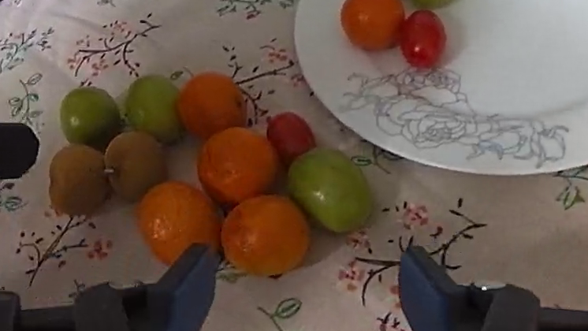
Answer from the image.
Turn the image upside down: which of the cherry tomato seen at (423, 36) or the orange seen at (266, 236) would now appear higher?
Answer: The orange.
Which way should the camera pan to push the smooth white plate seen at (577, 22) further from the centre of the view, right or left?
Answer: Left.
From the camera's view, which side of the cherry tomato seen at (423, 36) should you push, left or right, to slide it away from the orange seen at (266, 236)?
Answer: Left.
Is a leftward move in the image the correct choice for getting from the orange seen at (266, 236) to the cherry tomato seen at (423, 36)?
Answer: No.
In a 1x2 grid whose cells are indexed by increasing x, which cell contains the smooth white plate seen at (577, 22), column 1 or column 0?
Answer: Column 1.
